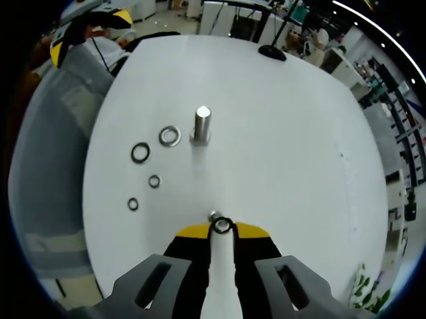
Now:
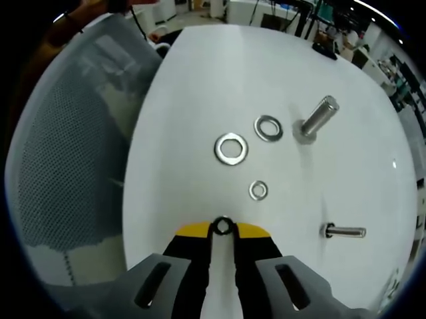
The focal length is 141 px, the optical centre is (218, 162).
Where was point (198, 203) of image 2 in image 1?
[120, 189]
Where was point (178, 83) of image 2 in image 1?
[118, 104]
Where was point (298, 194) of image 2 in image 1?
[186, 185]
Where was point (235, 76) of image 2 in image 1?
[158, 95]
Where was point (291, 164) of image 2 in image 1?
[182, 162]
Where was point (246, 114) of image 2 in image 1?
[156, 127]
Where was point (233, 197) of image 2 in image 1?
[139, 185]
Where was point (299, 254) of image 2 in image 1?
hidden
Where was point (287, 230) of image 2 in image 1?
[177, 212]
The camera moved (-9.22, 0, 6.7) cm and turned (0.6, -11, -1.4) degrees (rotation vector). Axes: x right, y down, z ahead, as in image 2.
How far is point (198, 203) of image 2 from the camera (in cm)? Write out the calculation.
Same point in image 1: (120, 189)
Lens distortion: too large to triangulate
Depth ≈ 12.7 cm
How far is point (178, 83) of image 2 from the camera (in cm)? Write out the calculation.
Same point in image 1: (118, 104)
Lens distortion: too large to triangulate
Depth ≈ 18.1 cm
